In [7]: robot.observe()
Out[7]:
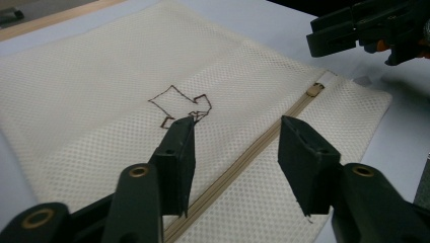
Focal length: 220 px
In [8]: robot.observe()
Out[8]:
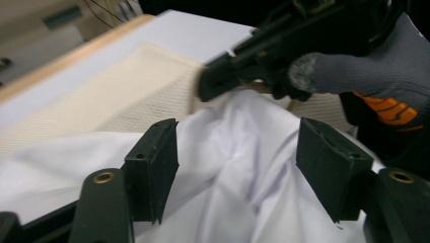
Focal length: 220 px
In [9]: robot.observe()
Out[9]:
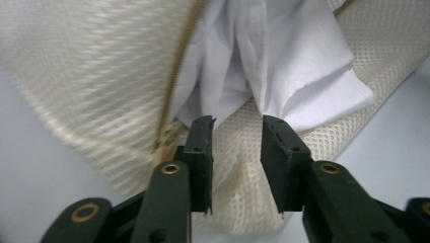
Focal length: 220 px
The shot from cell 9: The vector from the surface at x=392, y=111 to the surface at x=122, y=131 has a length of 0.185 m.
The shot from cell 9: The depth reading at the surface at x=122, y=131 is 0.100 m.
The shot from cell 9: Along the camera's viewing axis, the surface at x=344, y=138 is 0.148 m out.
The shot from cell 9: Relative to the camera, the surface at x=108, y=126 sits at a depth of 0.100 m.
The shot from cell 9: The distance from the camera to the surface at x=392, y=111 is 0.162 m.
